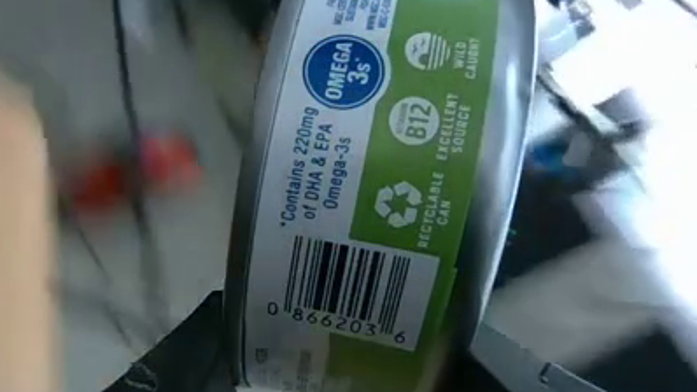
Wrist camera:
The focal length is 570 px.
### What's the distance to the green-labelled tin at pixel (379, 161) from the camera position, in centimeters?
7.5

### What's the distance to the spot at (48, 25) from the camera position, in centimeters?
257.7

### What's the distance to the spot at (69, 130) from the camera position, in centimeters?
222.5

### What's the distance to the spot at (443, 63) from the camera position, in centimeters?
7.8

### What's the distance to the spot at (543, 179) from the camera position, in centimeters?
398.9

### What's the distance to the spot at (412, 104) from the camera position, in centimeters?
7.6

